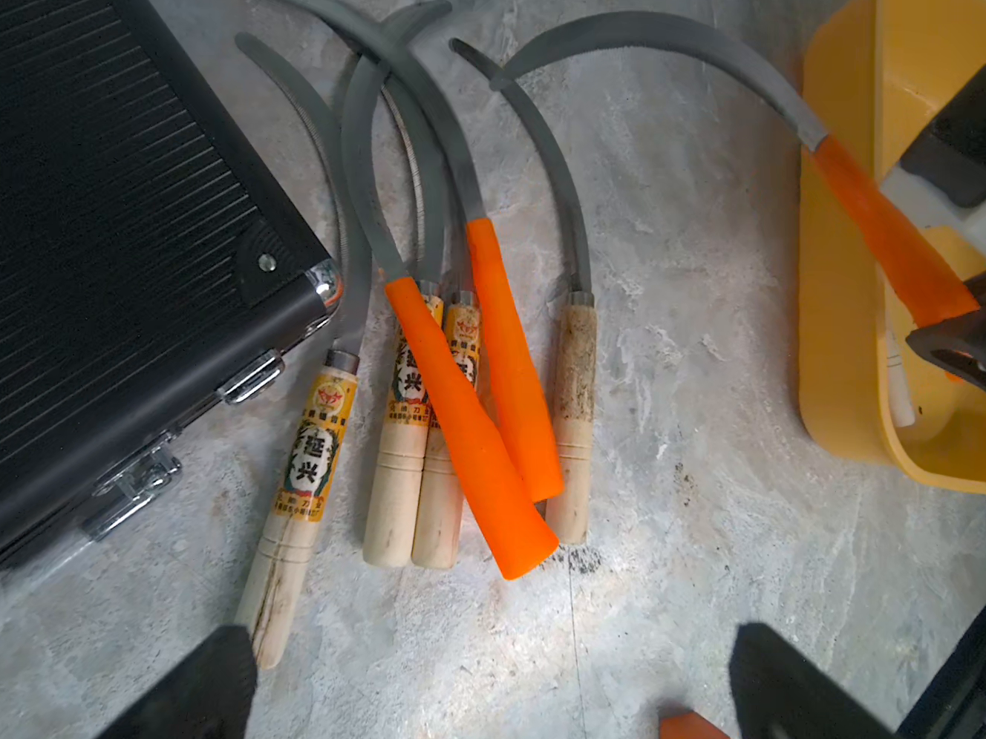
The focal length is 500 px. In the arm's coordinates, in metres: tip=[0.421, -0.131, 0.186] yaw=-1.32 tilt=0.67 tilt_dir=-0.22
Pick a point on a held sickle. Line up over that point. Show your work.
Held sickle: at (883, 228)
Going straight down, the gripper lands at: (381, 509)
Gap right in the image: about 0.230 m
Gap up in the image: about 0.127 m
Image right, in the arm's axes = (cos(yaw), sin(yaw)) = (cos(-1.32), sin(-1.32)) = (0.248, -0.969)
Image up, in the arm's axes = (-sin(yaw), cos(yaw)) = (0.969, 0.248)
Move = gap right * image right + gap up * image up = 0.230 * (0.248, -0.969) + 0.127 * (0.969, 0.248) = (0.180, -0.191) m
Target = tip + move = (0.421, -0.131) + (0.180, -0.191) = (0.601, -0.322) m
Distance to move = sqrt(0.180^2 + (-0.191)^2) = 0.262 m
Lined up to begin with (within 0.02 m)? 0.262 >= 0.02, so no
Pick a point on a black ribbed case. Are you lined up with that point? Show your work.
Black ribbed case: at (18, 214)
Going straight down, the gripper lands at: (381, 509)
Gap right in the image: about -0.129 m
Gap up in the image: about 0.105 m
Image right, in the arm's axes = (cos(yaw), sin(yaw)) = (cos(-1.32), sin(-1.32)) = (0.248, -0.969)
Image up, in the arm's axes = (-sin(yaw), cos(yaw)) = (0.969, 0.248)
Move = gap right * image right + gap up * image up = -0.129 * (0.248, -0.969) + 0.105 * (0.969, 0.248) = (0.070, 0.151) m
Target = tip + move = (0.421, -0.131) + (0.070, 0.151) = (0.491, 0.020) m
Distance to move = sqrt(0.070^2 + 0.151^2) = 0.166 m
Lined up (within 0.02 m)? 0.166 >= 0.02, so no
